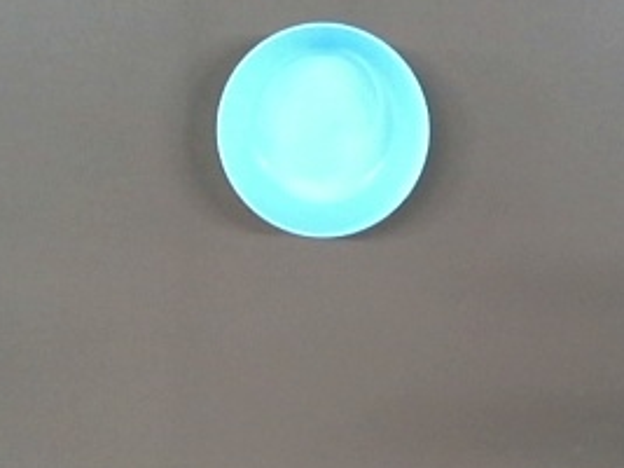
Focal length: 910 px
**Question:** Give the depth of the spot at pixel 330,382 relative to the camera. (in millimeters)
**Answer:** 595 mm

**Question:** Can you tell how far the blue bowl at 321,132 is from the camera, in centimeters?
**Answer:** 56.1 cm

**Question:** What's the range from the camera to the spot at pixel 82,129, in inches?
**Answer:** 22.1 in

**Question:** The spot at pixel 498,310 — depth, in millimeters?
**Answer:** 586 mm

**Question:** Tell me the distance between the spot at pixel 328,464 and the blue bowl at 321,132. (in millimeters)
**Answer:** 223 mm

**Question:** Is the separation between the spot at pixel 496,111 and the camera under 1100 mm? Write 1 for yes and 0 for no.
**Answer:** 1

